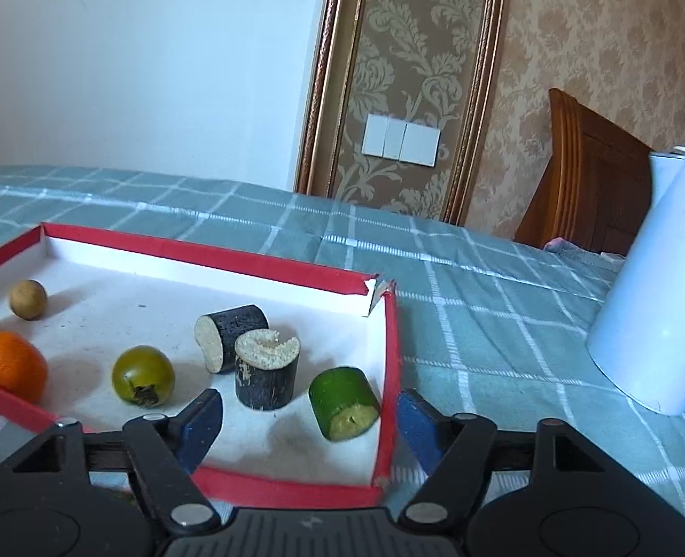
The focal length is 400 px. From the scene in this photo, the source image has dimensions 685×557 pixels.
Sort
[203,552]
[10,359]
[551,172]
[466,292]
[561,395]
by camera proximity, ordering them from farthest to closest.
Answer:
[551,172]
[466,292]
[561,395]
[10,359]
[203,552]

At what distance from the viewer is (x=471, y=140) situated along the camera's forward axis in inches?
34.22

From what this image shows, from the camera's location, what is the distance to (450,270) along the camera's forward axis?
1.468 ft

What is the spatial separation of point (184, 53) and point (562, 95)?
0.944 meters

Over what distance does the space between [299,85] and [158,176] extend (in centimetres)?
39.5

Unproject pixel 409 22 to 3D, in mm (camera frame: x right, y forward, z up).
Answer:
(151, 715, 543)

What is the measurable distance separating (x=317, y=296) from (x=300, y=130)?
0.574m

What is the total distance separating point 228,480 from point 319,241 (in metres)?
0.335

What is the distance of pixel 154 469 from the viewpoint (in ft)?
0.209

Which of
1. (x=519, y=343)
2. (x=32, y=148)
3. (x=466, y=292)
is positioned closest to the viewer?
(x=519, y=343)

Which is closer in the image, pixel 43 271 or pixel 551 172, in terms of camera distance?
pixel 43 271

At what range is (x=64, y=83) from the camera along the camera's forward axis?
2.216 ft

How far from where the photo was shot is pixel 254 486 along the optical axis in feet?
0.448

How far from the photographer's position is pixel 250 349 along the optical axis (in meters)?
0.203

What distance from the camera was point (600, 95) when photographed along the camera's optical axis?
93.8 cm

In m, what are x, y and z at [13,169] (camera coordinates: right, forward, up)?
(-0.630, 0.561, 0.226)

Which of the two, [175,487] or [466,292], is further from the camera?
[466,292]

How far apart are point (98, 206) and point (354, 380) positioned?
42.8 cm

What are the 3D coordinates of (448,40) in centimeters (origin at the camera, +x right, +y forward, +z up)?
(24.1, 75.0, 52.6)

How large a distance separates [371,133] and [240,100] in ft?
0.961

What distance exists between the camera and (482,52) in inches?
30.47

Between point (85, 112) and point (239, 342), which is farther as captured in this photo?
point (85, 112)

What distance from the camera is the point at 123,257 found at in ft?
0.985
